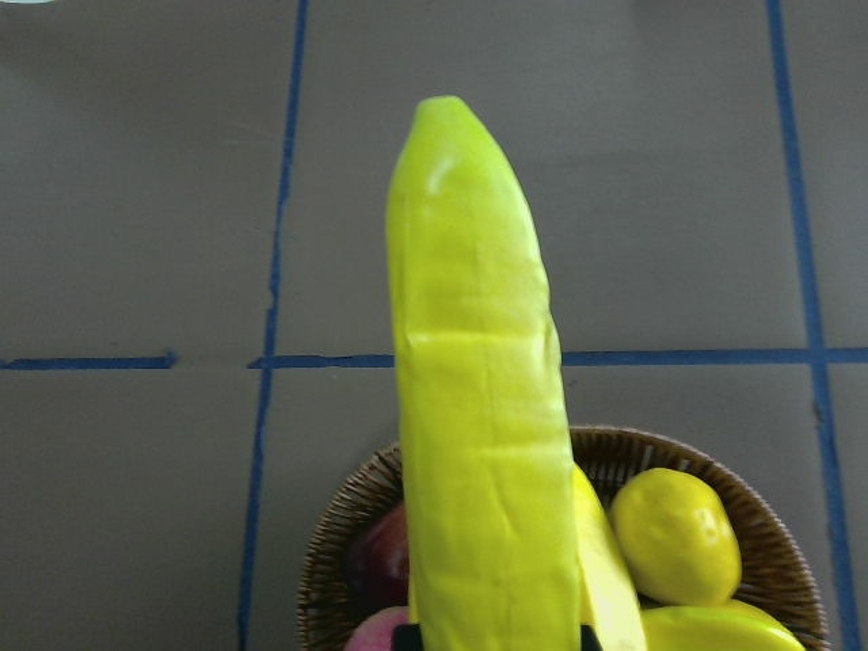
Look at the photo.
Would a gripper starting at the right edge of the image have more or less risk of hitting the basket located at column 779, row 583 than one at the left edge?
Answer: more
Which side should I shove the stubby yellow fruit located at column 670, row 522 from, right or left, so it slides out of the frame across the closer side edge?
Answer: left
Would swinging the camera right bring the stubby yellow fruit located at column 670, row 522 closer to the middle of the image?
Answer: yes
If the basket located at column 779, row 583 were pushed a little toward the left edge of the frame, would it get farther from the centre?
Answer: no
